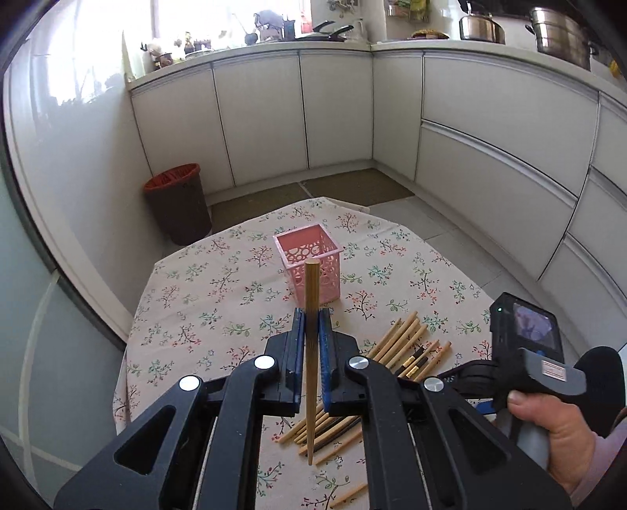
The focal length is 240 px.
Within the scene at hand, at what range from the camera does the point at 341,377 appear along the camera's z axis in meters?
0.07

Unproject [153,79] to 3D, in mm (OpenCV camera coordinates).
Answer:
(-698, -773, 660)

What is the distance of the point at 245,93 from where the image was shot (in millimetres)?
886

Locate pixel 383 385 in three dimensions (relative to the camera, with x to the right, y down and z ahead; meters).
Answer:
(0.021, 0.039, 0.064)

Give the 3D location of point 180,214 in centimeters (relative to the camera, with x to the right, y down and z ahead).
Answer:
(-53.8, -16.9, 86.5)

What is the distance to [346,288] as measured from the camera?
0.39 m

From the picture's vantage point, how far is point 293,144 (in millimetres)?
1135

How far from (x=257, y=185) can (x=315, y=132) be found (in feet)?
1.35

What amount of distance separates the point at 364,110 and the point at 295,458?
1.41 meters

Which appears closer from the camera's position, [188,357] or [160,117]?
[188,357]

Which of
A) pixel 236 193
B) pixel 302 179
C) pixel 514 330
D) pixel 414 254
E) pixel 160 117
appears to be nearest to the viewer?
pixel 514 330

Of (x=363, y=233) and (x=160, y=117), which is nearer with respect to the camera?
(x=363, y=233)

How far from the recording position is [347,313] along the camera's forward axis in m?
0.36

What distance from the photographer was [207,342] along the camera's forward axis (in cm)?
32.9

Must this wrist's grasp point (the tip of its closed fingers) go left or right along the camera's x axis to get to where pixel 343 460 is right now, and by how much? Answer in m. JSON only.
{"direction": "right", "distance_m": 0.034}

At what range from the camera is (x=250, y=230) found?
20.34 inches

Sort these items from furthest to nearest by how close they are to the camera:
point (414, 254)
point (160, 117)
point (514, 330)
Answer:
point (160, 117), point (414, 254), point (514, 330)

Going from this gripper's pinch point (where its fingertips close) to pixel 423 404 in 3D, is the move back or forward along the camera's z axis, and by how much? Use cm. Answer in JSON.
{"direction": "back", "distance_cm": 7.4}

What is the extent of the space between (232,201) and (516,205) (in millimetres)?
1268

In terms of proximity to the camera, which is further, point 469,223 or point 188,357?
point 469,223

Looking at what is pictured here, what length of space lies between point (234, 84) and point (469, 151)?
1011 millimetres

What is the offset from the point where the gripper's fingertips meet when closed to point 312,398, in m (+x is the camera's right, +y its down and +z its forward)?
(-0.001, 0.052, 0.000)

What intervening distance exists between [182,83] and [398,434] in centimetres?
121.5

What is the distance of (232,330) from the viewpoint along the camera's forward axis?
1.134 feet

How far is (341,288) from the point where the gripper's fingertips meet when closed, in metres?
0.27

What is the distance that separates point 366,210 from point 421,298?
1.261 feet

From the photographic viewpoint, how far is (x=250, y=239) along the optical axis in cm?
49.7
